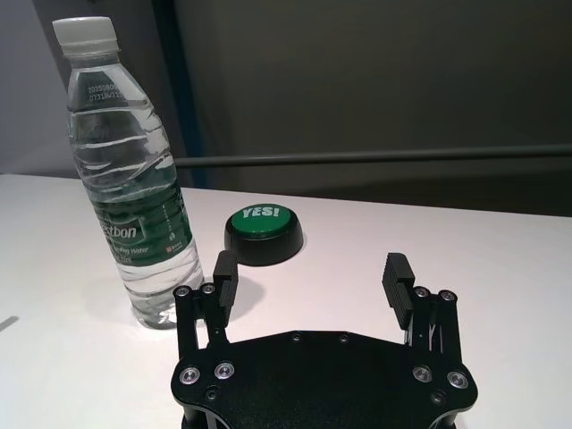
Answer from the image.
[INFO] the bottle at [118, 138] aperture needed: 0.058 meters.
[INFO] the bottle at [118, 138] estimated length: 0.221 meters.
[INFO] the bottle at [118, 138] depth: 0.215 meters.
